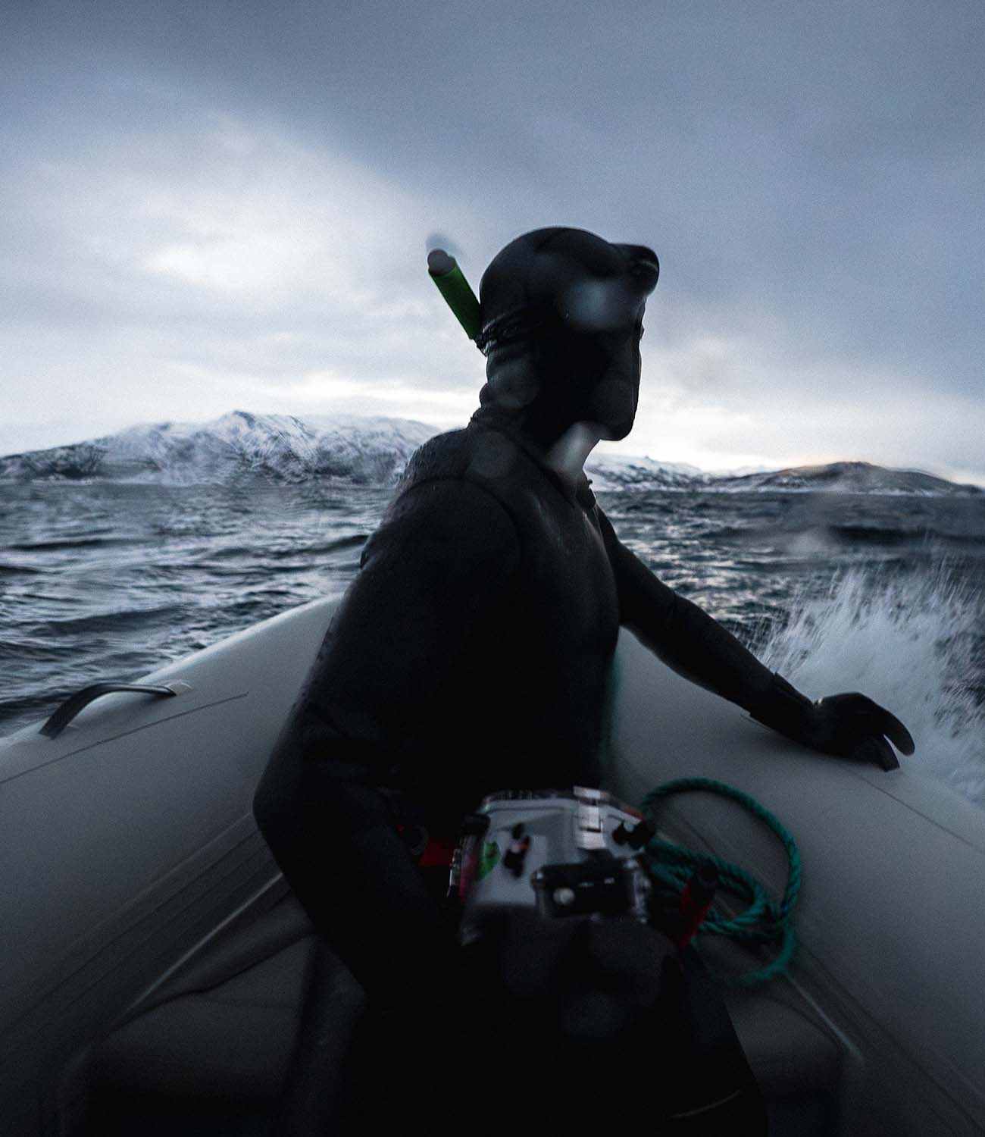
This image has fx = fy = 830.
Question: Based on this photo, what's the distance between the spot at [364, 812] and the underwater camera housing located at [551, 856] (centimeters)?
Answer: Approx. 22.2 centimeters

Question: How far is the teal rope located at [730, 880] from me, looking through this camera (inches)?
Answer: Approx. 48.5 inches

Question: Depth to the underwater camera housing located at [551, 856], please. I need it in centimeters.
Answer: Approx. 89.5 centimeters

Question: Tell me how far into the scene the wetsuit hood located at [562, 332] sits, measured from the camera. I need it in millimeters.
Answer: Approx. 1077 millimeters

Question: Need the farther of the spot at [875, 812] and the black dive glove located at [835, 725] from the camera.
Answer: The black dive glove located at [835, 725]

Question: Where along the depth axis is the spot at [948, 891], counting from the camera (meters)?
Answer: Approx. 1.061 meters

